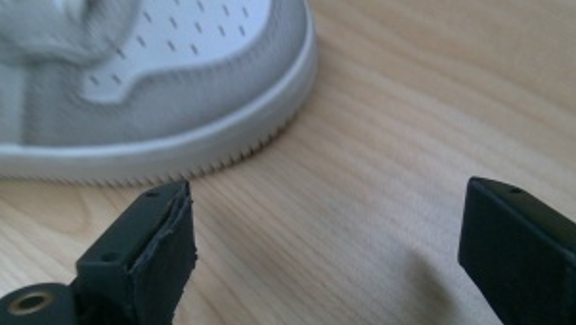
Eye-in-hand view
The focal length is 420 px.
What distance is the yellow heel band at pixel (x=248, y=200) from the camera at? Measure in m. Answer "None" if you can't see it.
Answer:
None
